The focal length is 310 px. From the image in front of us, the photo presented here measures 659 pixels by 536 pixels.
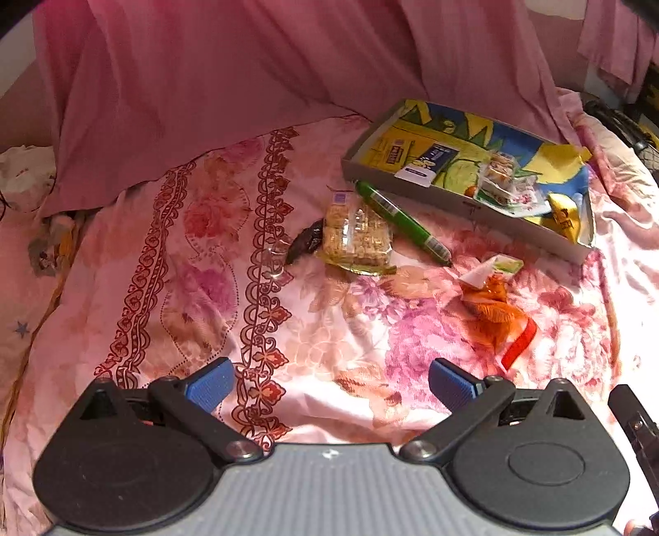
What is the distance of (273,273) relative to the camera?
0.333 meters

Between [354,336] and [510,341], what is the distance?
0.512 feet

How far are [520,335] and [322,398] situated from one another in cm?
18.8

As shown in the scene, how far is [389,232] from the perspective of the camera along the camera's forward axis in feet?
1.089

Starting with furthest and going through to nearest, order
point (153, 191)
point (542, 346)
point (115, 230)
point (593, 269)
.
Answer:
1. point (153, 191)
2. point (115, 230)
3. point (593, 269)
4. point (542, 346)

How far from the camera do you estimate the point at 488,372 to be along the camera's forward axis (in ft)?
0.832

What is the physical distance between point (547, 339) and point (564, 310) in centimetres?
5.0

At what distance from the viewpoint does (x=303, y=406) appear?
228 mm

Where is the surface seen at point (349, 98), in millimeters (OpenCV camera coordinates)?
(34, -377, 530)

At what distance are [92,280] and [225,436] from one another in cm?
42.2

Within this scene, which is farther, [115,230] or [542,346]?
[115,230]

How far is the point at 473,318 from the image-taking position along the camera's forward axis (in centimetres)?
28.4

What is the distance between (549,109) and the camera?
439 millimetres

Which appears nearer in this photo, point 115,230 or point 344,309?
point 344,309

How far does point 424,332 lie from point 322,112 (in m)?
0.463

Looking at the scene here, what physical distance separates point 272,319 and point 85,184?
0.466 m

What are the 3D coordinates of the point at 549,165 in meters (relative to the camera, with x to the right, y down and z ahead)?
(0.372, -0.207, 0.394)

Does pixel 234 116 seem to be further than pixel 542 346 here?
Yes

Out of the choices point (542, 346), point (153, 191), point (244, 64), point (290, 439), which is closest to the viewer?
point (290, 439)

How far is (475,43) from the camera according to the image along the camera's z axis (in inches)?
16.91

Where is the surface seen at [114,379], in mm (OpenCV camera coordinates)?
(-231, 99, 254)

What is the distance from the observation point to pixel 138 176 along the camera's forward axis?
1.444 ft

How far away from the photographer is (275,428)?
23.7 centimetres
